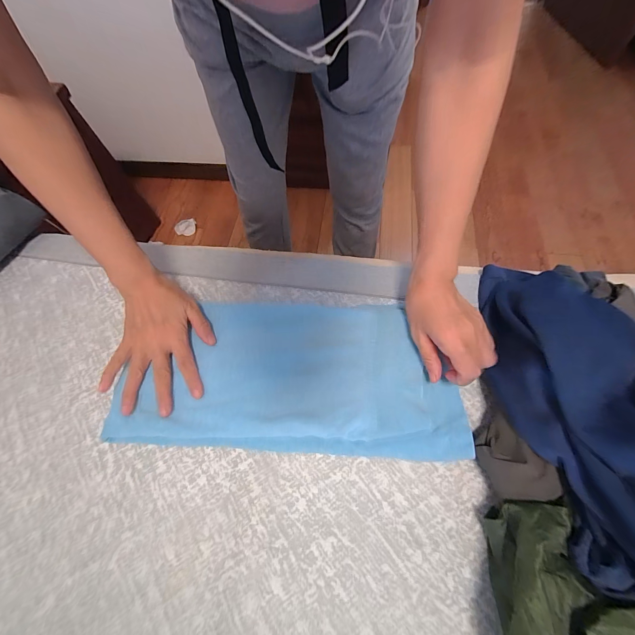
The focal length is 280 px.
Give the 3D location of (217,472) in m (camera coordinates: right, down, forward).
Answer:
(-0.121, 0.190, 0.340)

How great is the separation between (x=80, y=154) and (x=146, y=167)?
1279 mm

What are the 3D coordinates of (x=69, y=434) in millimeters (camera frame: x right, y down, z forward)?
(-328, 154, 368)

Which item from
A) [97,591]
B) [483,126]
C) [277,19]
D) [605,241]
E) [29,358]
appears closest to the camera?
[483,126]

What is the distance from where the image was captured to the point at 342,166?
1.930ft

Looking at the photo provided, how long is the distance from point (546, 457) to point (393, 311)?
218 millimetres

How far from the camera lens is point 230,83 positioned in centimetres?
45.1

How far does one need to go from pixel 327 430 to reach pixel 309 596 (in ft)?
0.536

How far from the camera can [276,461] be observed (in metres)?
0.341

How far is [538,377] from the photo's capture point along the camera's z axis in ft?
0.950

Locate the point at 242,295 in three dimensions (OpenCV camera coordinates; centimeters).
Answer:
(-11.8, -3.4, 44.1)

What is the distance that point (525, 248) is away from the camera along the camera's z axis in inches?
43.26

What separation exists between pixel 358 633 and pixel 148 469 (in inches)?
11.24

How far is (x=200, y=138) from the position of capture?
0.892 metres

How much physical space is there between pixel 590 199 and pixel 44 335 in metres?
1.879

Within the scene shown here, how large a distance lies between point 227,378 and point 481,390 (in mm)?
327

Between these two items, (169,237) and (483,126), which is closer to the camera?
(483,126)

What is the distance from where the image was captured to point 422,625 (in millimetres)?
271

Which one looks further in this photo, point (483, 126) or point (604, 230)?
point (604, 230)

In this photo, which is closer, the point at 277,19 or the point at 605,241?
the point at 277,19

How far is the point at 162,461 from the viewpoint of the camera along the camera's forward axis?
0.348m

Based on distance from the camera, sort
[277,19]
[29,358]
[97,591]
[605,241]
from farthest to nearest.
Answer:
[605,241] → [29,358] → [277,19] → [97,591]

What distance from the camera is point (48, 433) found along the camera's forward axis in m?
0.369
